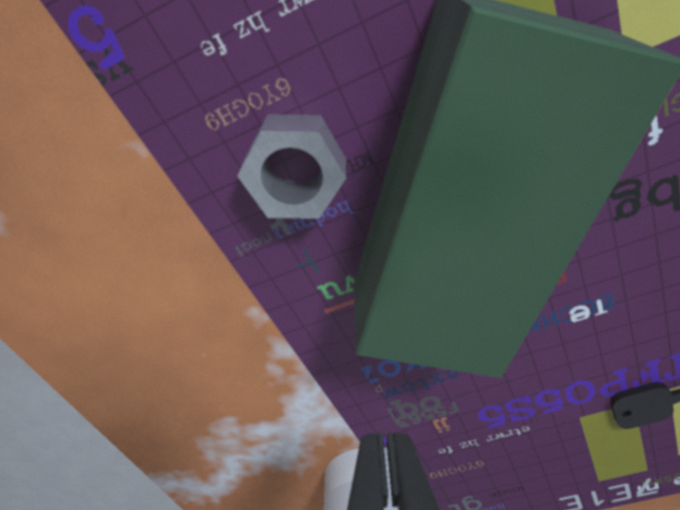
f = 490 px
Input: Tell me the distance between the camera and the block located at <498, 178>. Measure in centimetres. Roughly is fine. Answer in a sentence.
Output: It's 11 cm away.
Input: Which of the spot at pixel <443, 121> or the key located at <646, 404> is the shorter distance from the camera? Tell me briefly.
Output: Should be the spot at pixel <443, 121>.
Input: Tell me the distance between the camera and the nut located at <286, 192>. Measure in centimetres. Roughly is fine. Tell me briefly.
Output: Estimated at 14 cm.
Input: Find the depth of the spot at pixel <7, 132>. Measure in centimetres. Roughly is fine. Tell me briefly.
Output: Somewhere near 14 cm.
